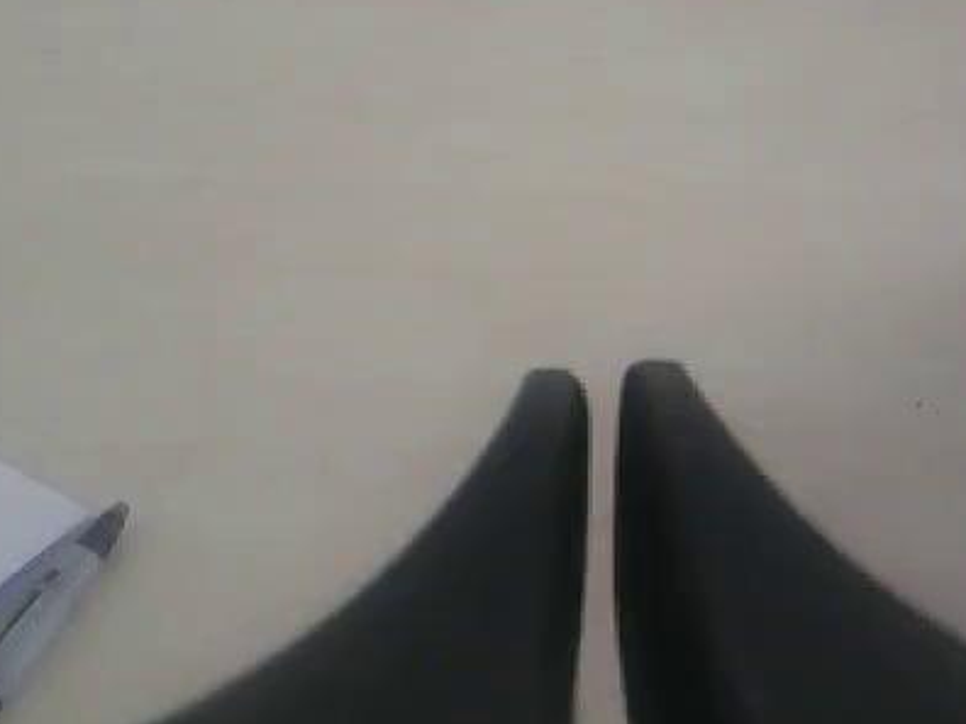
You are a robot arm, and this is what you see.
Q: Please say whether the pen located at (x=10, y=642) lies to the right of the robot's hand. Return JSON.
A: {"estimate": false}
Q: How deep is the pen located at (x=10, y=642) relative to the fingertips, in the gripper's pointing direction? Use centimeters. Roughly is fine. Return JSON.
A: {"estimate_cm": 13}
